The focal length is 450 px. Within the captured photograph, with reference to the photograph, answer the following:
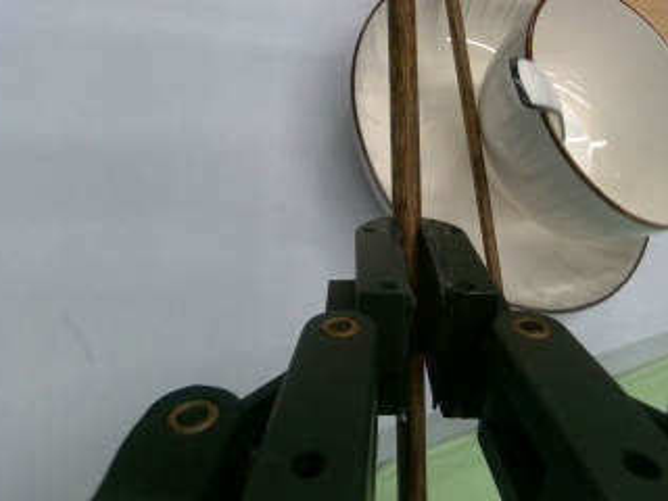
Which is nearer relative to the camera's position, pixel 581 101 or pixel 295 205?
pixel 295 205

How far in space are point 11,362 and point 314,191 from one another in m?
0.128

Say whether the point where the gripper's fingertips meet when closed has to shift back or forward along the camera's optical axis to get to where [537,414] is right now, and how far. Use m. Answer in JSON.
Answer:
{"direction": "back", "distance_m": 0.052}

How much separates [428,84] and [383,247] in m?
0.171

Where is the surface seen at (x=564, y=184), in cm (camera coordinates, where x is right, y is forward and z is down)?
(8.9, 16.8, -2.5)

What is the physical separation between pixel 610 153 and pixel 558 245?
2.21 inches

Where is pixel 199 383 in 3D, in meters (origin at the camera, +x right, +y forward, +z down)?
(-0.049, 0.170, 0.049)

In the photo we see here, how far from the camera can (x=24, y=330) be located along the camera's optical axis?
15.7 centimetres

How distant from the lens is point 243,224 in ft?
0.631

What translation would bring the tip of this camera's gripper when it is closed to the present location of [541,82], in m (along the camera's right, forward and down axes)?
(0.052, 0.035, -0.058)

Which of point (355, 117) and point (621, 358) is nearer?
point (355, 117)

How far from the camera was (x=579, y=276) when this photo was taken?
8.65 inches

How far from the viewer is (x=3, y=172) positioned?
169 millimetres

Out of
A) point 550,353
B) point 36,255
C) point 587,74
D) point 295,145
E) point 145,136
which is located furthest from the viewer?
point 587,74

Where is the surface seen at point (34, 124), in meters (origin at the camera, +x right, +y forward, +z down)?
(-0.113, 0.177, -0.048)

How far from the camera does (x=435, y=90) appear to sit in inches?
9.36

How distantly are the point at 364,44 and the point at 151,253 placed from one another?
0.413 ft

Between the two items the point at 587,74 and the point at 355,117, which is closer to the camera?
the point at 355,117

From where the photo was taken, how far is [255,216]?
0.195 meters

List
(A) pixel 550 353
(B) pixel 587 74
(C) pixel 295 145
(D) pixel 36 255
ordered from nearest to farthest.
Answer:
(A) pixel 550 353
(D) pixel 36 255
(C) pixel 295 145
(B) pixel 587 74

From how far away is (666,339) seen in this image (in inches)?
10.24

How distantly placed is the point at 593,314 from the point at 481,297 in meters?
0.207

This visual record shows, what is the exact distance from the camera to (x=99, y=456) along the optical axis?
154mm

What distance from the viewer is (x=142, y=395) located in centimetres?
16.3

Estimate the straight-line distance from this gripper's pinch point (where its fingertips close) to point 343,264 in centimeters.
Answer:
9.2

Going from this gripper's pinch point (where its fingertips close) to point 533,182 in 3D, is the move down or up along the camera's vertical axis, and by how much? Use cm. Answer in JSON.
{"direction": "up", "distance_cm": 2.9}
